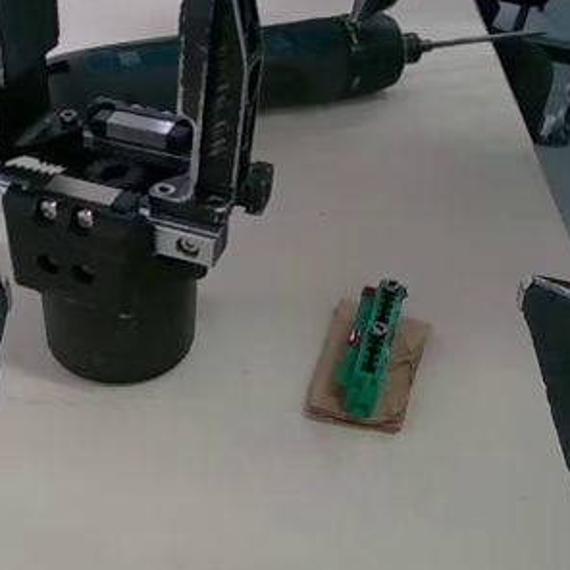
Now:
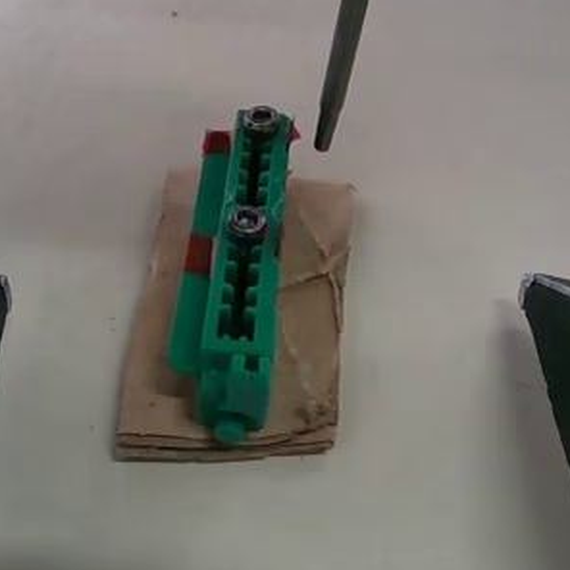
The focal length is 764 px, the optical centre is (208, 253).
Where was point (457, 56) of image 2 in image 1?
[479, 256]
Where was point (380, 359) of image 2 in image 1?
[424, 398]
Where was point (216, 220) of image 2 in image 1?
[365, 327]
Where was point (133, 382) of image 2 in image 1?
[314, 390]
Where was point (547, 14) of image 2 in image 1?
[534, 237]
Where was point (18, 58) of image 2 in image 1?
[242, 227]
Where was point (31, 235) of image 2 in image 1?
[259, 321]
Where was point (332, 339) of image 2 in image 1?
[403, 384]
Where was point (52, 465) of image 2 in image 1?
[279, 419]
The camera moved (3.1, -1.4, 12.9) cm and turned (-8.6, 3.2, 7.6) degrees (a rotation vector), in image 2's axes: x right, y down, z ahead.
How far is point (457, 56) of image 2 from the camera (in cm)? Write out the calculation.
Match in image 1: (479, 256)
Lens distortion: small
Without the rotation = (479, 256) rotated by (8.6, -3.2, -7.6) degrees = (426, 109)
Shift in y = 109 - 56 = 53 px
Pixels from centre = 109 - 253 = -144 px
Depth = (focal length × move down - pixels from centre × move ahead) / shift = (764 × (-1.4) - (-144) × 12.9) / 53 = (-1069.6 - (-1857.6)) / 53 = 788 / 53 = 14.9 cm
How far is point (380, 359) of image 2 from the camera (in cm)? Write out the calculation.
Match in image 1: (424, 398)
Lens distortion: small
Without the rotation = (424, 398) rotated by (8.6, -3.2, -7.6) degrees = (385, 255)
Shift in y = 255 - 359 = -104 px
Pixels from centre = 255 - 253 = 2 px
Depth = (focal length × move down - pixels from centre × move ahead) / shift = (764 × (-1.4) - 2 × 12.9) / (-104) = (-1069.6 - 25.8) / (-104) = -1095.4 / (-104) = 10.5 cm
